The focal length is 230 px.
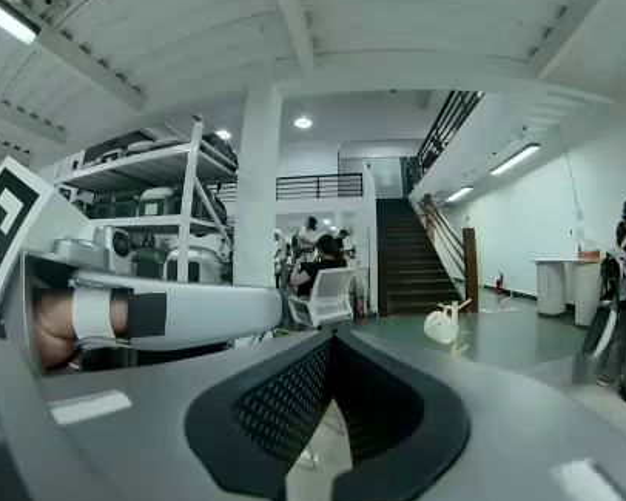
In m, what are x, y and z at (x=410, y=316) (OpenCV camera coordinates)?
(1.362, 0.968, 3.096)

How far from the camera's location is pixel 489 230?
3.835 m

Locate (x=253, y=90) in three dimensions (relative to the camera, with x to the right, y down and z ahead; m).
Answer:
(-0.505, -1.260, 1.579)

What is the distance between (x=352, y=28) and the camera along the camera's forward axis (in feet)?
3.913

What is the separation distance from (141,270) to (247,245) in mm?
754

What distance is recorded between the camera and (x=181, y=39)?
1221 mm

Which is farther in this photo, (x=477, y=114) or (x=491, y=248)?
(x=491, y=248)

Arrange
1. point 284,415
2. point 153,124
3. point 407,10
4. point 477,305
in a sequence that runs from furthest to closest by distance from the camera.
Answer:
point 477,305, point 153,124, point 407,10, point 284,415

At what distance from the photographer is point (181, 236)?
45.62 inches

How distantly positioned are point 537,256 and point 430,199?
248.6 cm

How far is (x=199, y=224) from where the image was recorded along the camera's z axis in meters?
1.299

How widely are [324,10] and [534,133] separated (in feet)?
10.527

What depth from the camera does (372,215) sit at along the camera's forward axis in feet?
11.318

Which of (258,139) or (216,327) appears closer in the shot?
(216,327)

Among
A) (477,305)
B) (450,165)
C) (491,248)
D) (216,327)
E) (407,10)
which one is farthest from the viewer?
(491,248)

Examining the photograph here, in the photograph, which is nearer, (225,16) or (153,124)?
(225,16)

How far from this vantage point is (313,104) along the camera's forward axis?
486.1 centimetres

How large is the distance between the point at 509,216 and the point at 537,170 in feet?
3.310

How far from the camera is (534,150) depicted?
1971 millimetres

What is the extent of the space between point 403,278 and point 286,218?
3986 millimetres

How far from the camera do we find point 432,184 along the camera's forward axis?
4.363 metres

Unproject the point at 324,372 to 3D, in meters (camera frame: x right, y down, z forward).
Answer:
(0.005, 0.057, 0.104)

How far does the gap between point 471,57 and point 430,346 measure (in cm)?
272.0
